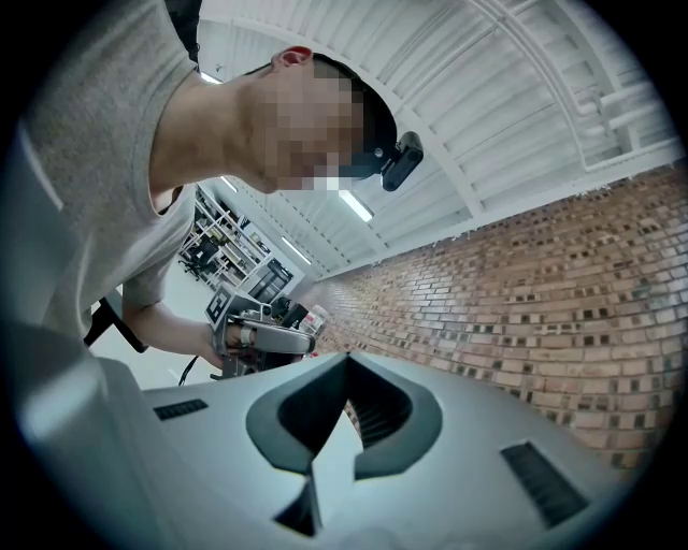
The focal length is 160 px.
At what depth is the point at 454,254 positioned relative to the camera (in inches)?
49.80

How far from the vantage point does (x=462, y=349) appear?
684 millimetres

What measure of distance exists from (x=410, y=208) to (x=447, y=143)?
3.130 feet

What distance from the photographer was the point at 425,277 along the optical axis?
4.512ft

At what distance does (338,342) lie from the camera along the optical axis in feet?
5.571

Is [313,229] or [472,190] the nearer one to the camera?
[472,190]

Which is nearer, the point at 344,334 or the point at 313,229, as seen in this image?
the point at 344,334

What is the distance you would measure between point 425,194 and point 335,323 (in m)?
1.983

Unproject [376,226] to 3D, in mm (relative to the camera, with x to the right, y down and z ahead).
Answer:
(523, -791, 2661)

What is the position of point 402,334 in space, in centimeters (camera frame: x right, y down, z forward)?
(41.2, 45.0, 110.2)

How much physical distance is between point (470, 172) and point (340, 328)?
2235 millimetres

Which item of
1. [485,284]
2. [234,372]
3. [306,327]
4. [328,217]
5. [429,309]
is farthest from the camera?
[328,217]

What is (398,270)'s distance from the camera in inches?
72.98

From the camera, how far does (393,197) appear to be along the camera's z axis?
6.696ft

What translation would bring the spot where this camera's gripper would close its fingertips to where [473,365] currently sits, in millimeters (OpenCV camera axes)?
(605, 384, 475)

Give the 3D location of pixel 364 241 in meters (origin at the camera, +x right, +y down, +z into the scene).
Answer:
(0.365, -0.606, 3.054)

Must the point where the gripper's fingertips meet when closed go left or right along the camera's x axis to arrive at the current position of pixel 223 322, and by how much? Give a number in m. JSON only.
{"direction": "left", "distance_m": 0.166}

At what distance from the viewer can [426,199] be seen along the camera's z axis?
1779 millimetres

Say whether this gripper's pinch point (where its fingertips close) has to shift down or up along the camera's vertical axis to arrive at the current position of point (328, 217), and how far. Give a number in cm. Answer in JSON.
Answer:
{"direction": "up", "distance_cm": 118.0}

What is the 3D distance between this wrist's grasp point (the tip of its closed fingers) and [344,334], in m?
1.736

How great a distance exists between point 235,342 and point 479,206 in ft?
6.850

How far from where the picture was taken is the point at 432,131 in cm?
115.8

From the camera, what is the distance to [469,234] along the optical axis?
1265mm

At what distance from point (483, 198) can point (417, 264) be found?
3.372 ft

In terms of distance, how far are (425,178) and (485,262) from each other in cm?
120.7

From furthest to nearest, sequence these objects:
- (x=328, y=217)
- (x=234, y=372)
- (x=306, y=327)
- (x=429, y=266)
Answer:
(x=328, y=217) → (x=306, y=327) → (x=429, y=266) → (x=234, y=372)

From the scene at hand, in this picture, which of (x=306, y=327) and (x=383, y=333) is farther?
(x=306, y=327)
